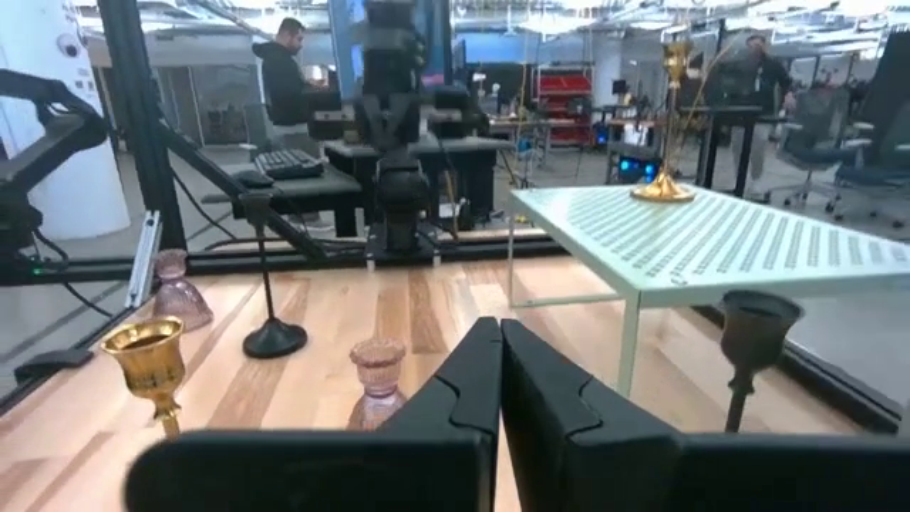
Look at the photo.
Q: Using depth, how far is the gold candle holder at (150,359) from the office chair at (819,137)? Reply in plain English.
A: I'd say 5.227 m.
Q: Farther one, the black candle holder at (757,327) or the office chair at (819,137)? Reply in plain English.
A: the office chair
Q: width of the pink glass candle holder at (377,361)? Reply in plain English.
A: Somewhere near 0.030 m.
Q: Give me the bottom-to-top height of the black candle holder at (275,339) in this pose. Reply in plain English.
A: I'd say 0.166 m.
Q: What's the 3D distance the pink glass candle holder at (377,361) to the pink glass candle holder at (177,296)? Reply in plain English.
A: Looks like 0.367 m.
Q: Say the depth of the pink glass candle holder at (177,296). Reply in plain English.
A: Looks like 0.550 m.
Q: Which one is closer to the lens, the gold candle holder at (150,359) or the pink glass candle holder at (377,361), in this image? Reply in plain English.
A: Should be the gold candle holder.
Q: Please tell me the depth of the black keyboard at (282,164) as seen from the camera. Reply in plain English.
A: Close to 1.228 m.
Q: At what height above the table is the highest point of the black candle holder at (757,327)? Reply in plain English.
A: It reaches 0.176 m.
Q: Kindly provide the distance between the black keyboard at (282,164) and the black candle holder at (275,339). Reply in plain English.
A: About 0.844 m.
